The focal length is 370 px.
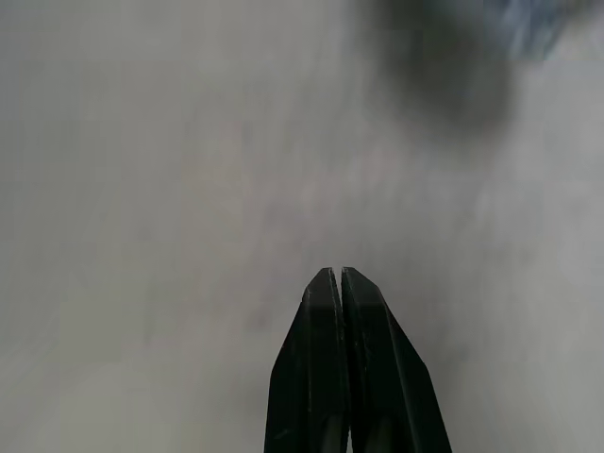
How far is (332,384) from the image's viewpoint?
0.06 meters

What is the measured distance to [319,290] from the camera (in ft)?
0.28

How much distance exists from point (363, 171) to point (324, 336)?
0.07 meters

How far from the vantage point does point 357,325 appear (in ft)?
0.25

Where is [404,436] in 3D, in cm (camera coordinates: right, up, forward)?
(1.7, -3.3, 5.7)

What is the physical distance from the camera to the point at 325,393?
61mm

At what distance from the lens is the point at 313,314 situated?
7.4cm

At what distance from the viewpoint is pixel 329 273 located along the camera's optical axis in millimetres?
96

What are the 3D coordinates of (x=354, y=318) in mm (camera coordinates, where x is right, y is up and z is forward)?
(12, -19, 77)

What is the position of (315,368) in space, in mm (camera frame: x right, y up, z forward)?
(3, -25, 65)

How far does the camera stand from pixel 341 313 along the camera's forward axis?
0.08 m

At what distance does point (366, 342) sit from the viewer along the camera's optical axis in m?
0.07

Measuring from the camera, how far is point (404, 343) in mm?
72
